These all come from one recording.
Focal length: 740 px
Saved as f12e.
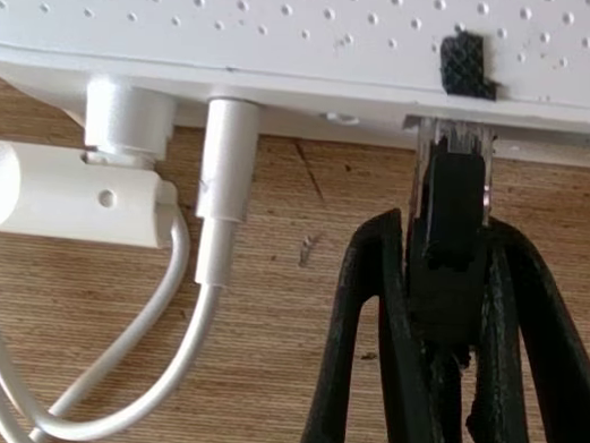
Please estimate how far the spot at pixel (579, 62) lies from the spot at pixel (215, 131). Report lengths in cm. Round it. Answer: 6 cm.
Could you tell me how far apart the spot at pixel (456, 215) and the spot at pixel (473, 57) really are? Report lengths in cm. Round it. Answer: 3 cm.
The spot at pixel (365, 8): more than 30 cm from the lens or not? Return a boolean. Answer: False
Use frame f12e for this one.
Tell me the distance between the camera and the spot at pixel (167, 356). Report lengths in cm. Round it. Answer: 16 cm.
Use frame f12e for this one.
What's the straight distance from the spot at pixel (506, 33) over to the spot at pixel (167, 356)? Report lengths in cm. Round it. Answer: 10 cm.
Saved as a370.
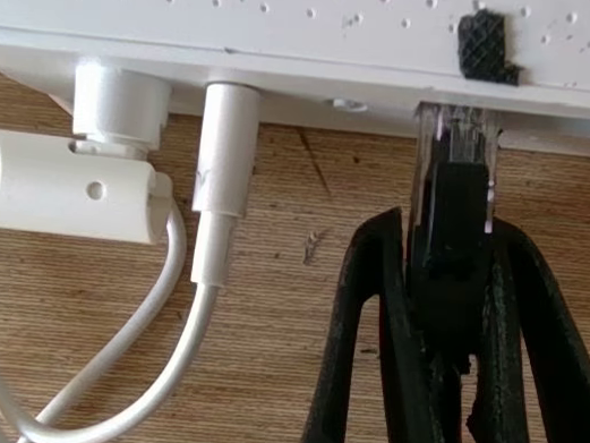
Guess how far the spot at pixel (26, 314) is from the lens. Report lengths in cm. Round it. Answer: 16 cm.
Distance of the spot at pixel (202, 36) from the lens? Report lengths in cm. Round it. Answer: 12 cm.
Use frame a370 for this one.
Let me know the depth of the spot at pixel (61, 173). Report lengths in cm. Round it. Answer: 13 cm.
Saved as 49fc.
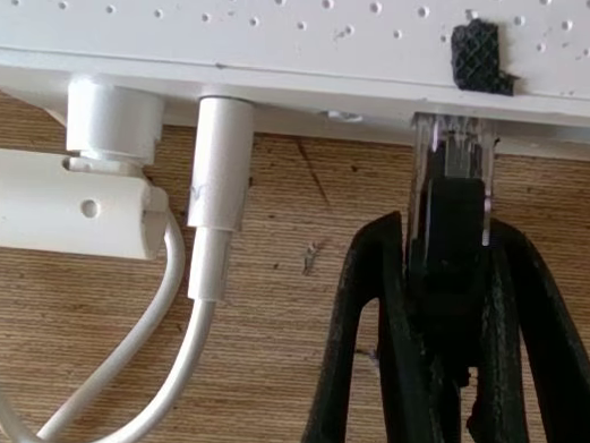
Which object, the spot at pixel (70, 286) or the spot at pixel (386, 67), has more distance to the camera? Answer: The spot at pixel (70, 286).
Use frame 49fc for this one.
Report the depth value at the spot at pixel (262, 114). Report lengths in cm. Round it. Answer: 14 cm.
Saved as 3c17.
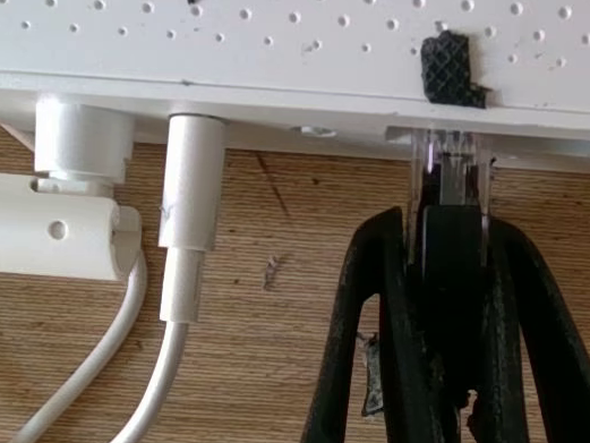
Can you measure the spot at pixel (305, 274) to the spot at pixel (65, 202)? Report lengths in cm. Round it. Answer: 5 cm.
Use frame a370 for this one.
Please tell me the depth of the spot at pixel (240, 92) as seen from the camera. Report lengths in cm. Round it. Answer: 13 cm.
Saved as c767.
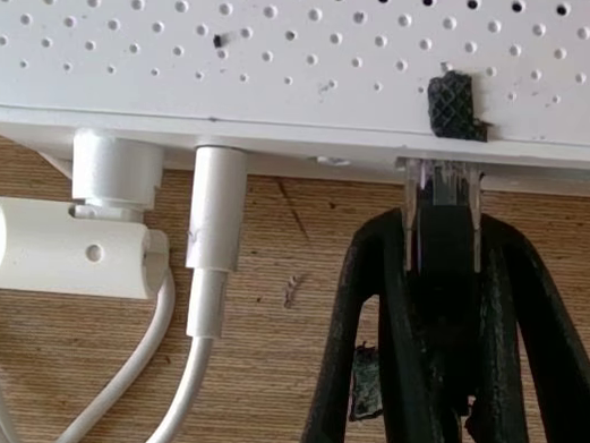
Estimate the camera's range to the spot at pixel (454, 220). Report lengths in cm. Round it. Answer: 12 cm.
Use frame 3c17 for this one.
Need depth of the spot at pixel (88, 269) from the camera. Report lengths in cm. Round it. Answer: 12 cm.
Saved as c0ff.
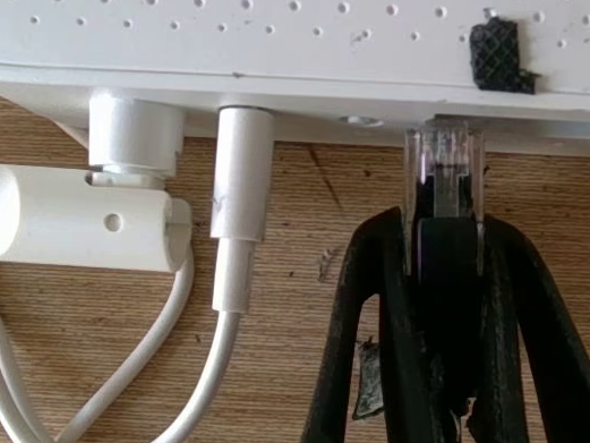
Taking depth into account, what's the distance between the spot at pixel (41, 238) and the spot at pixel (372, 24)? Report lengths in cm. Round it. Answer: 6 cm.
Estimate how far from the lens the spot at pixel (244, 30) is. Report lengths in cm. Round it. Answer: 11 cm.
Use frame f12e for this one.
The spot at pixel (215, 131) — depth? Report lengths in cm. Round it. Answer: 14 cm.
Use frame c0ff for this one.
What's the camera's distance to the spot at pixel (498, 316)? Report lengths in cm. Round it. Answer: 11 cm.
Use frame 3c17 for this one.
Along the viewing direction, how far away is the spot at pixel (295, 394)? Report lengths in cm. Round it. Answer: 15 cm.
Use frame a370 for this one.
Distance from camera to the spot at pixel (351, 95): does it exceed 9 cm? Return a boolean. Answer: True
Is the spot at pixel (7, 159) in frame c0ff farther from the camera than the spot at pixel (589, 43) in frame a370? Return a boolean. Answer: True
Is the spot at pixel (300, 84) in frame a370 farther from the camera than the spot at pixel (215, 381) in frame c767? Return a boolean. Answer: False
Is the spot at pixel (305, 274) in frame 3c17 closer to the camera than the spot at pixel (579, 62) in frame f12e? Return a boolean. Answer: False
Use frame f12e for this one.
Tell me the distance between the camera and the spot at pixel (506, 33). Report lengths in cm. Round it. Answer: 12 cm.
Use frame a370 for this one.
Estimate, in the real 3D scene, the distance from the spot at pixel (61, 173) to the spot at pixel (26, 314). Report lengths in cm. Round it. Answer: 5 cm.
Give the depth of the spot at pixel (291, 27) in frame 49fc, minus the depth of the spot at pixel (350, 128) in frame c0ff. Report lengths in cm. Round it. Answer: -2 cm.
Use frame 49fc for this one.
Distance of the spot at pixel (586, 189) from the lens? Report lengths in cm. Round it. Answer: 15 cm.
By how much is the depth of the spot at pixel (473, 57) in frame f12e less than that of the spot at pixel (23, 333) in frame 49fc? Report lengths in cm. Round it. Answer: 4 cm.
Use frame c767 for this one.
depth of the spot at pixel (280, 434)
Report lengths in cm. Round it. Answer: 16 cm.
